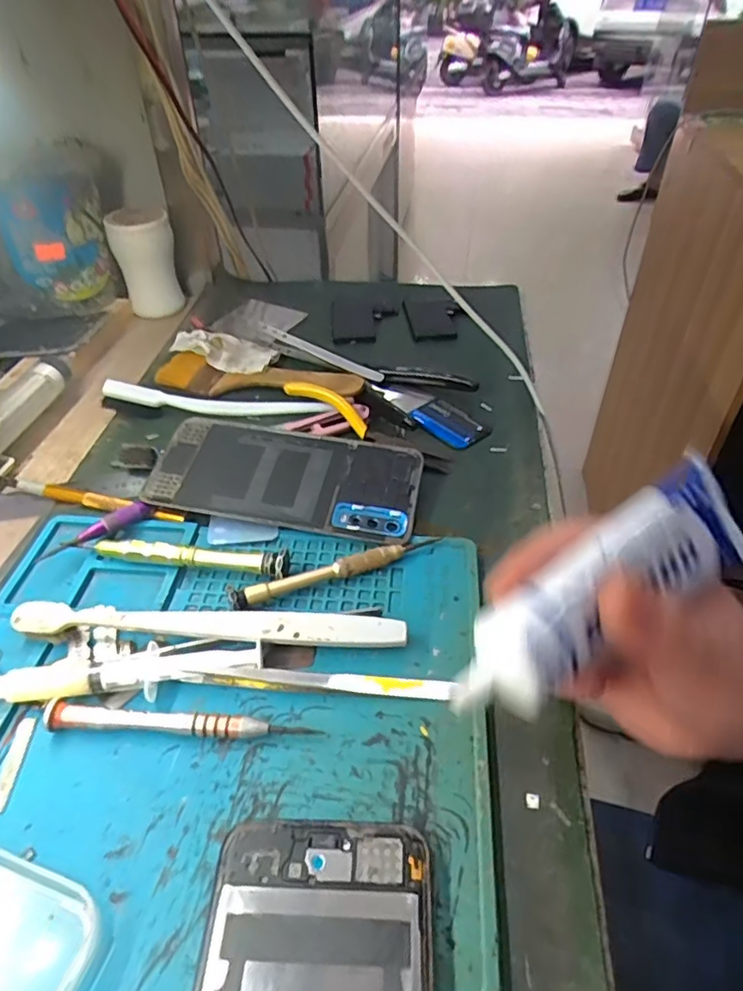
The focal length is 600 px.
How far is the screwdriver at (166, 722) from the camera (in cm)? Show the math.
Edges: (42, 717), (318, 731)
True size parallel to the image plane ≈ 11.8 cm
Size in the image = √((318 − 42)² + (731 − 717)²) = 276 px
Distance from the camera = focal length × true size ÷ size in the image = 600 × 11.8 ÷ 276 = 25.7 cm
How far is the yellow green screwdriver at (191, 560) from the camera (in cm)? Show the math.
Edges: (93, 549), (289, 566)
True size parallel to the image plane ≈ 10.4 cm
Size in the image = √((289 − 93)² + (566 − 549)²) = 197 px
Distance from the camera = focal length × true size ÷ size in the image = 600 × 10.4 ÷ 197 = 31.7 cm
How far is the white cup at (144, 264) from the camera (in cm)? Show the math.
Edges: (132, 209), (158, 319)
True size parallel to the image plane ≈ 10.1 cm
Size in the image = √((158 − 132)² + (319 − 209)²) = 113 px
Distance from the camera = focal length × true size ÷ size in the image = 600 × 10.1 ÷ 113 = 53.6 cm
